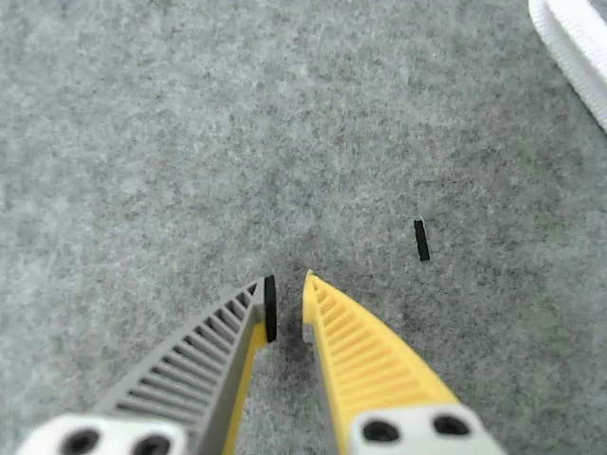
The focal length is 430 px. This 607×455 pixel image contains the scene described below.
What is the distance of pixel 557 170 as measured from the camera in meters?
0.13

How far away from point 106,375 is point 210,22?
11.2 cm

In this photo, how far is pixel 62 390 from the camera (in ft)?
0.42

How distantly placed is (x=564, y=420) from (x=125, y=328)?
131 millimetres

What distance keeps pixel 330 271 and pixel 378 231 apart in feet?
0.06

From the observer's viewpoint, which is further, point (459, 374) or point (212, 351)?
point (459, 374)

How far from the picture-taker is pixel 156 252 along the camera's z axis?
0.13m

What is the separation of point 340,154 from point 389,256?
0.112 ft

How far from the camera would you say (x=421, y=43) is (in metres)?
0.13

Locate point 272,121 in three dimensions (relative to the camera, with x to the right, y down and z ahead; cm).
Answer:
(-0.6, -3.1, 13.3)

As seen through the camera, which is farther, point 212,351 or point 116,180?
point 116,180

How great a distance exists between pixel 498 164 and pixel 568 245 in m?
0.03

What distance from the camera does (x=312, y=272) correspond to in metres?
0.13

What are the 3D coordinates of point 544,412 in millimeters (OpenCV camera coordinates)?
(73, 56, 126)

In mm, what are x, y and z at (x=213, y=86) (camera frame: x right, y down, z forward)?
(-25, -42, 134)

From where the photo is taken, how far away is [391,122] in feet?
0.43

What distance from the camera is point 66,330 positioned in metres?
0.13

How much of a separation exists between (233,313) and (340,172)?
0.05 meters

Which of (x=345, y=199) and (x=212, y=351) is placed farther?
(x=345, y=199)

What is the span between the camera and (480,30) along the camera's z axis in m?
0.13

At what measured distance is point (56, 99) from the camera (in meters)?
0.13
